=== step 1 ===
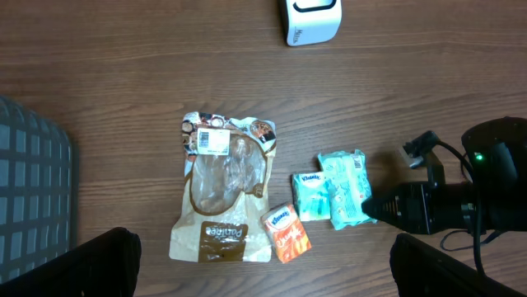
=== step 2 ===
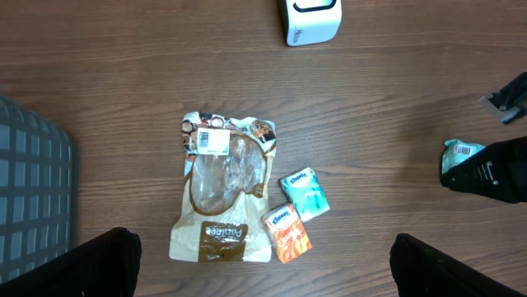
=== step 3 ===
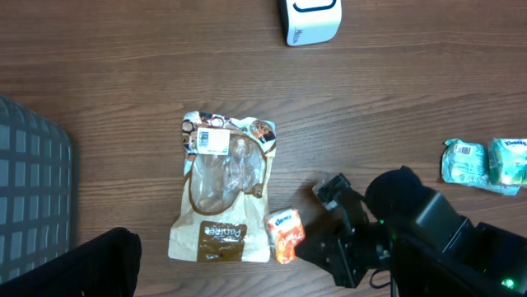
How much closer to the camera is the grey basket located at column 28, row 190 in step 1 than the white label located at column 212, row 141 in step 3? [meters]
0.119 m
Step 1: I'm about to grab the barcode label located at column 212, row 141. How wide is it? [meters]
0.050 m
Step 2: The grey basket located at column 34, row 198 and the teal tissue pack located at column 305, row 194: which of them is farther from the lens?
the teal tissue pack
